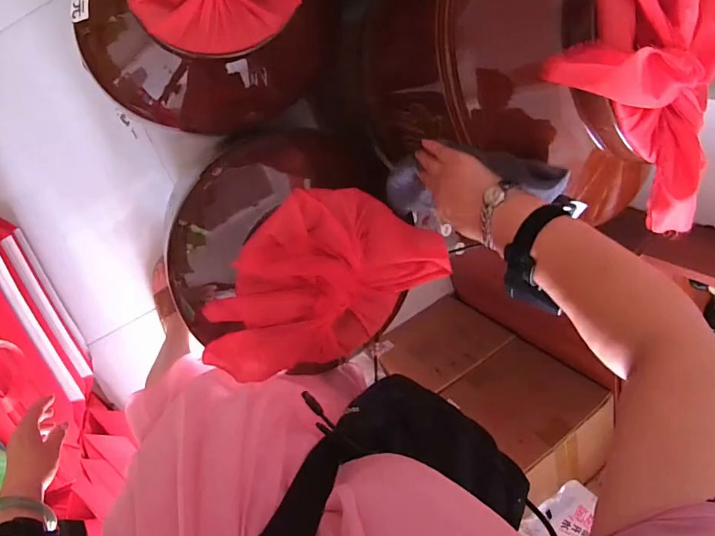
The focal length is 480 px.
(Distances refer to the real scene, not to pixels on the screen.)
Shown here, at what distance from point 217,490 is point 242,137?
22.75 inches

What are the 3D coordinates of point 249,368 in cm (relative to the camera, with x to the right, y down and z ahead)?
(-14.9, 14.3, 64.7)

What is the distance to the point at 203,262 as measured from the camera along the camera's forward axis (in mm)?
818

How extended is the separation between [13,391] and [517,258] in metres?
0.84

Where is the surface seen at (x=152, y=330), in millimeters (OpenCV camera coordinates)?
(-520, 169, 1134)

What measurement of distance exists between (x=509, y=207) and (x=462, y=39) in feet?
1.52

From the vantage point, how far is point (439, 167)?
50.2cm

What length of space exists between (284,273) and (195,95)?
37.2 centimetres

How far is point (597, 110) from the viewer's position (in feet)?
1.37

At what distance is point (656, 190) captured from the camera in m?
0.43

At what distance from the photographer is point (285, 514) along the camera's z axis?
38.7 centimetres

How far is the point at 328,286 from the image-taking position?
0.62 m

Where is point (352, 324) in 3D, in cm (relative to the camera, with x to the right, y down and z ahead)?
(-0.6, 8.1, 68.1)

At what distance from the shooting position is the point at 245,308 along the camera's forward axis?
600 millimetres

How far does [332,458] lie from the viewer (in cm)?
49.5

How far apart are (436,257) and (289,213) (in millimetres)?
217

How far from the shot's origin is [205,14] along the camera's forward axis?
49.8cm
